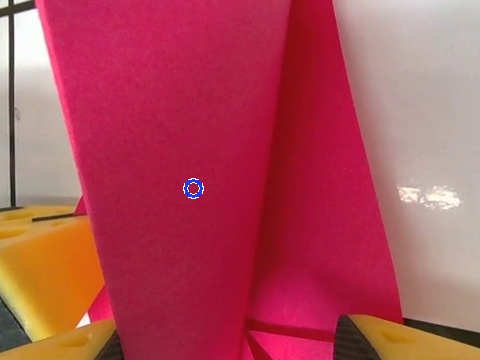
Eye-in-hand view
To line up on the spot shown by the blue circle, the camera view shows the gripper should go up.
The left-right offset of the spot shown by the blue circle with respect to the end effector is 0.8 cm to the left.
